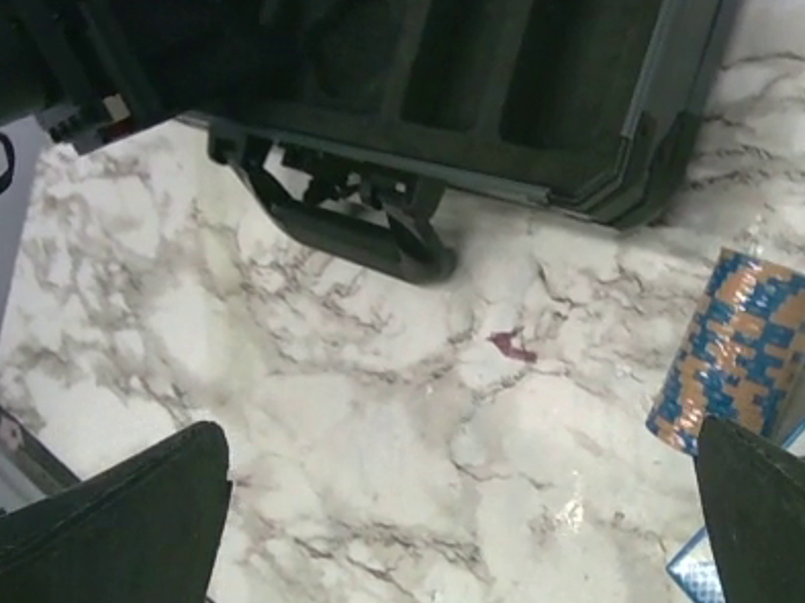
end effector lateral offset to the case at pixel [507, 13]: 13 millimeters right
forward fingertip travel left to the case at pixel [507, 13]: 210 millimeters
